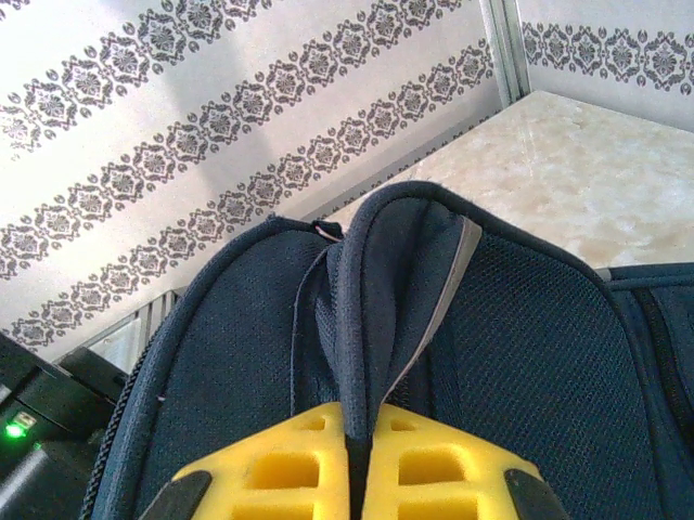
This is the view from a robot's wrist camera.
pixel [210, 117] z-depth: 25.6in
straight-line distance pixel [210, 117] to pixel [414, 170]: 13.1in
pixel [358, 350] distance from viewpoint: 3.3in
